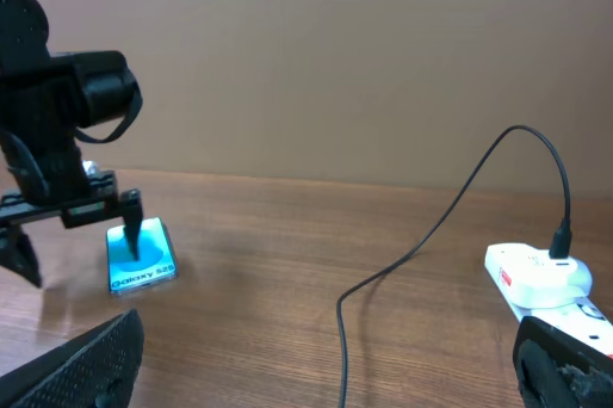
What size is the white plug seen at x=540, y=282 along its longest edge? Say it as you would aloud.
Ten centimetres
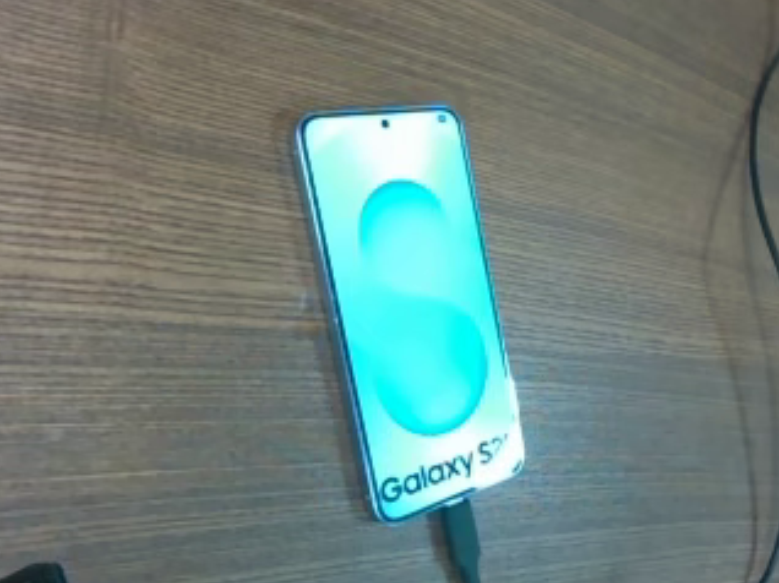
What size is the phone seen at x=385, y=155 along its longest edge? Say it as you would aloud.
Fourteen centimetres
